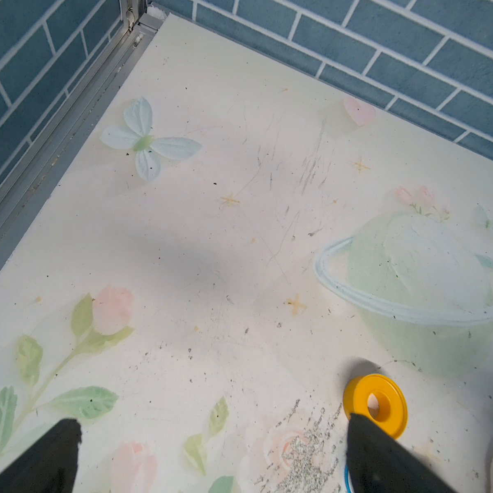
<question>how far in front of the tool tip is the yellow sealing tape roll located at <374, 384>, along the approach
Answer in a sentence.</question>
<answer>The fingertips would draw even with the yellow sealing tape roll located at <374, 384> after a forward move of 5.2 inches.</answer>
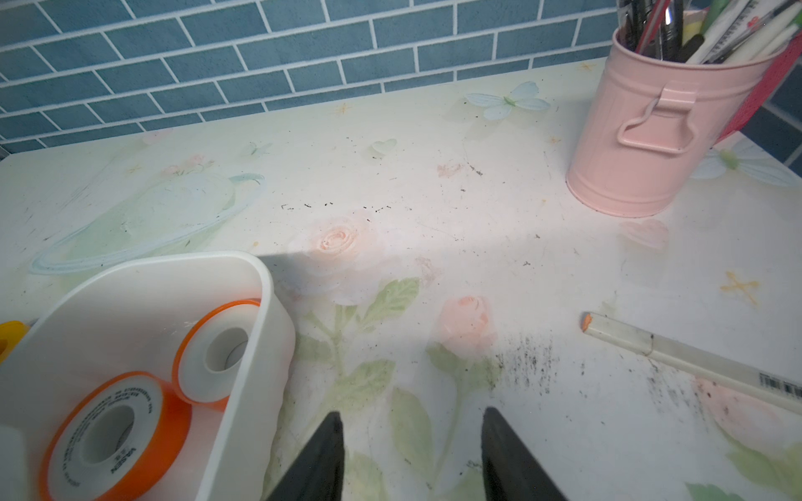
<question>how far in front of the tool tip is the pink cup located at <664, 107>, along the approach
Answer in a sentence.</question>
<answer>The fingertips would draw even with the pink cup located at <664, 107> after a forward move of 5.8 inches.</answer>
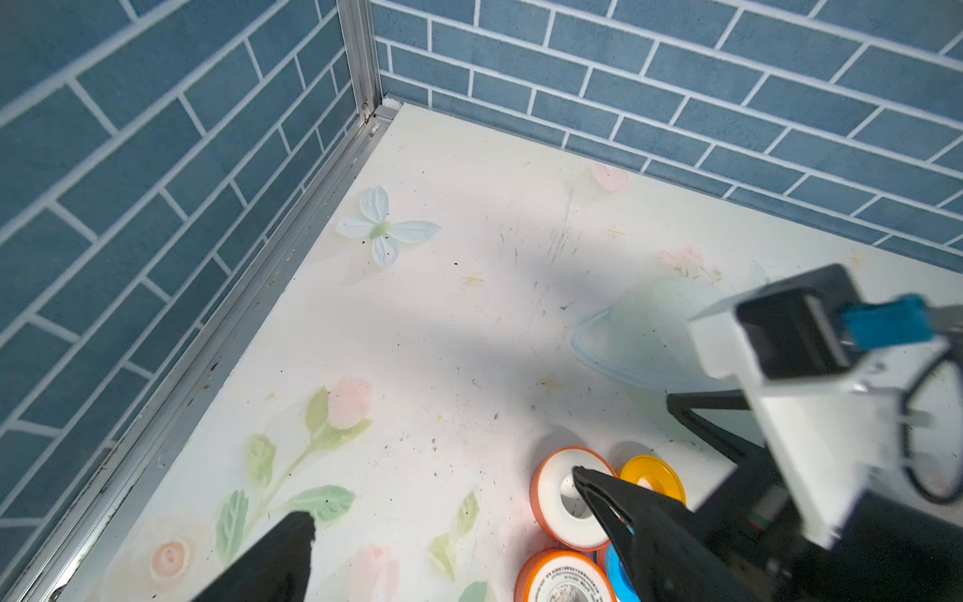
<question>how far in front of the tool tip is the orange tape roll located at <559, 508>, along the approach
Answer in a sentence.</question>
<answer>The fingertips would draw even with the orange tape roll located at <559, 508> after a forward move of 4.5 inches.</answer>
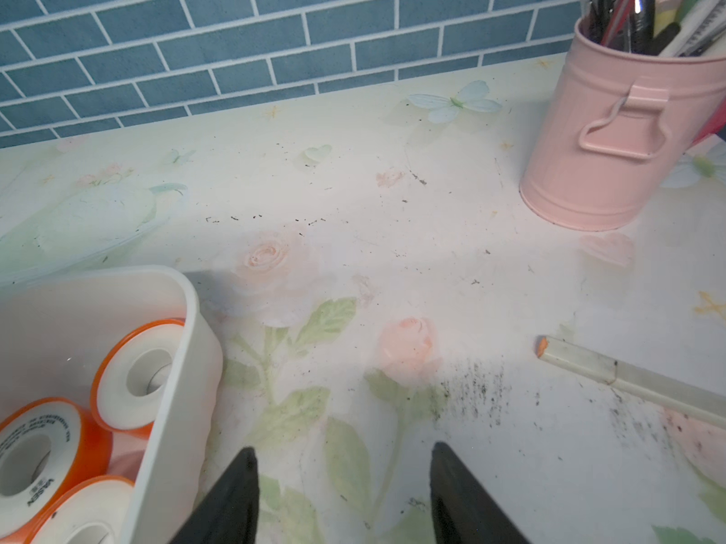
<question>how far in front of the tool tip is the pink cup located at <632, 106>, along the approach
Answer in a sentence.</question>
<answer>The fingertips would draw even with the pink cup located at <632, 106> after a forward move of 5.6 inches.</answer>
